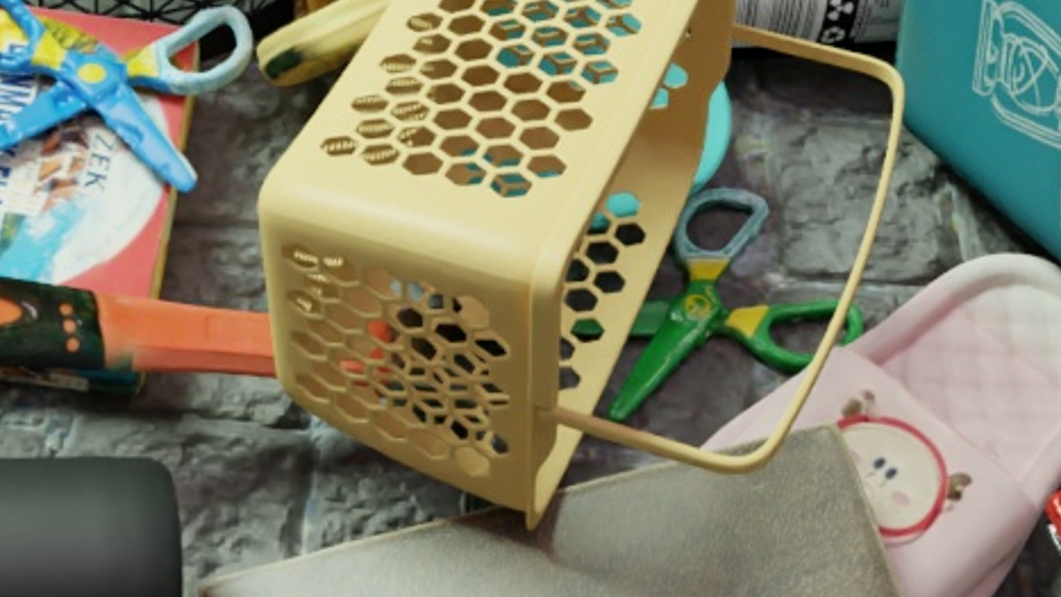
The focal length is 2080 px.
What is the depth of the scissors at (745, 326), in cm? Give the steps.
Edge pixels: (725, 185), (623, 421)
Actual span across the line of sight: about 9.6 cm
Apparent span = sqrt((725 - 623)^2 + (421 - 185)^2) = 257 px
Depth = focal length * actual span / apparent span = 2080 * 9.6 / 257 = 77.7 cm
